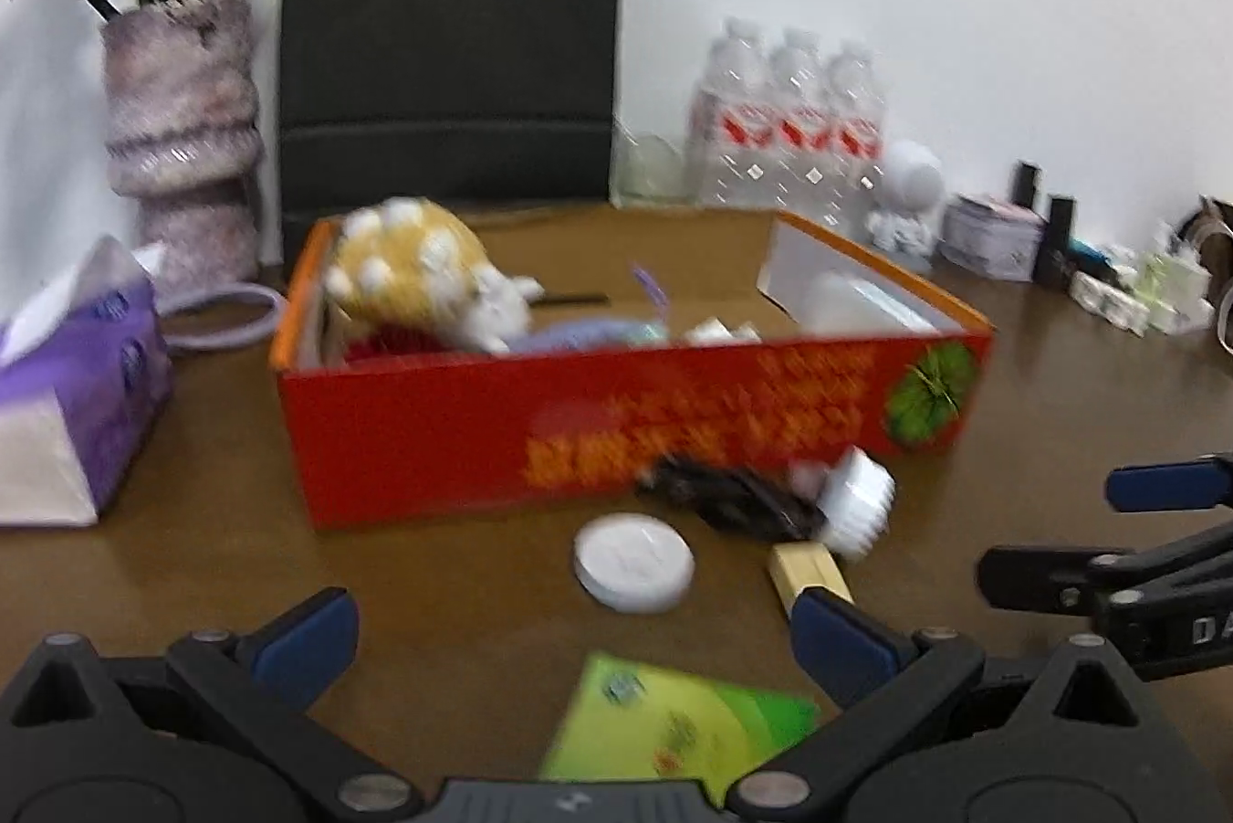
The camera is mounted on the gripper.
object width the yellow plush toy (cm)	5.4
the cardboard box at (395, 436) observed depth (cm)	23.6
